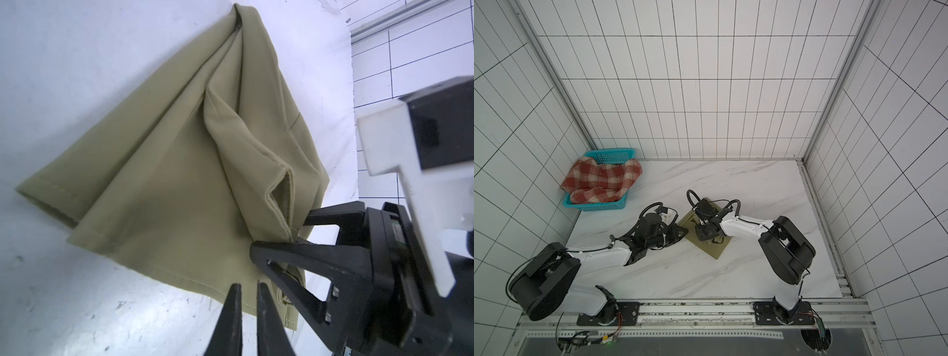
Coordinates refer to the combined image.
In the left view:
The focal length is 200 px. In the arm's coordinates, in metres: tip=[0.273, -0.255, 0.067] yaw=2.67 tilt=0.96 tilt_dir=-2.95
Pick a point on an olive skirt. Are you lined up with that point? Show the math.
Olive skirt: pixel (165, 184)
Spot straight below the gripper: (179, 266)
Gap right in the image: about -0.011 m
Gap up in the image: about 0.050 m
Image right, in the arm's axes = (cos(yaw), sin(yaw)) = (cos(2.67), sin(2.67)) = (-0.891, 0.454)
Image up, in the arm's axes = (-sin(yaw), cos(yaw)) = (-0.454, -0.891)
Move = gap right * image right + gap up * image up = -0.011 * (-0.891, 0.454) + 0.050 * (-0.454, -0.891) = (-0.013, -0.050) m
New position = tip + move = (0.273, -0.255) + (-0.013, -0.050) = (0.260, -0.305) m
Length of the move = sqrt((-0.013)^2 + (-0.050)^2) = 0.052 m
Lined up (within 0.02 m)? 0.052 >= 0.02, so no
